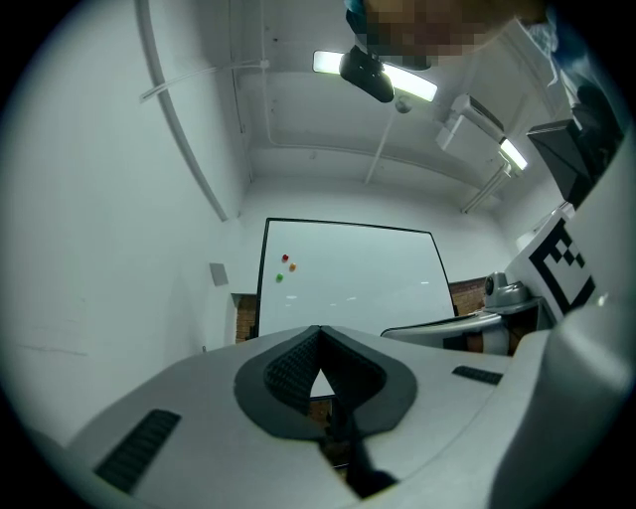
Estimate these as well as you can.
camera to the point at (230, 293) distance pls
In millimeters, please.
1231 millimeters.
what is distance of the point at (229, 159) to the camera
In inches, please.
48.3 inches.
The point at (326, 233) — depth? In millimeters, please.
824 millimeters.
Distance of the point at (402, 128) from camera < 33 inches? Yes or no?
No.
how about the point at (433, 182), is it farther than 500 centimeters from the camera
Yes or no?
No.
